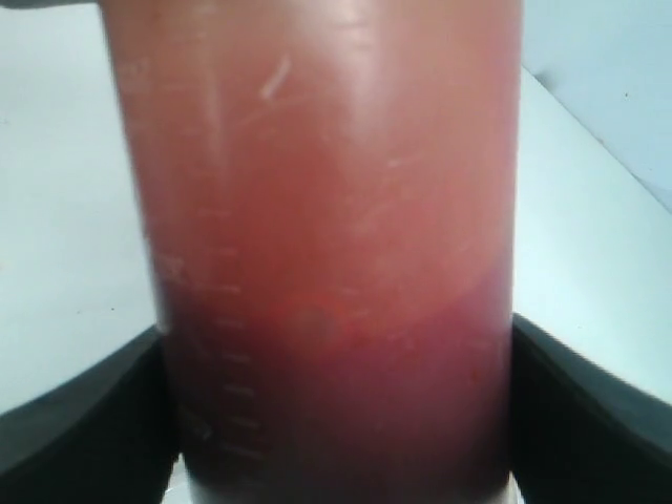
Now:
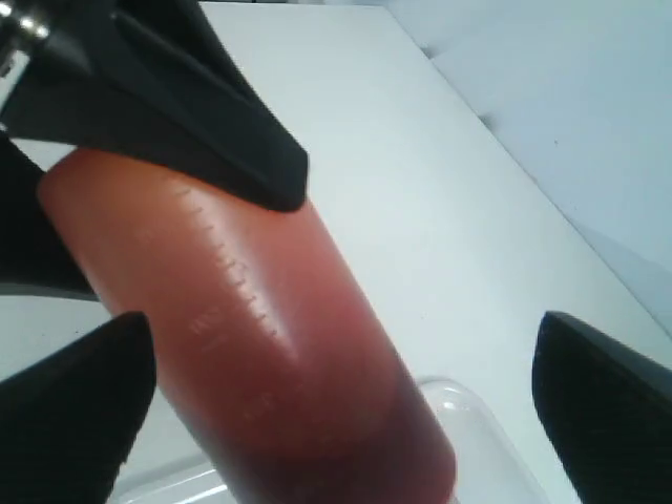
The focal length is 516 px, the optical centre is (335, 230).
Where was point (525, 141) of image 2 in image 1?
[592, 98]
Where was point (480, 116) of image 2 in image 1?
[537, 75]
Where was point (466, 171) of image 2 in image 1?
[525, 134]
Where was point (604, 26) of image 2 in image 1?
out of view
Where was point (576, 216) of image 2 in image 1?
[655, 178]
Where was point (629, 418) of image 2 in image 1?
on the gripper
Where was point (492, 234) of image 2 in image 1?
[558, 201]
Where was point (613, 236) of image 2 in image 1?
out of view
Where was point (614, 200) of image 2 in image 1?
out of view
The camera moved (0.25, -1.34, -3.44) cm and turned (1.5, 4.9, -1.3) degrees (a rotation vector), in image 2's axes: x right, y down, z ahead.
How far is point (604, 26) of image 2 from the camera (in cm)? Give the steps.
Match in image 1: out of view, so can't triangulate
Depth ≈ 44.5 cm
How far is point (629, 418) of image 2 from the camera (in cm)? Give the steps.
Match in image 1: it moves with the camera, so can't triangulate
Depth ≈ 7.8 cm
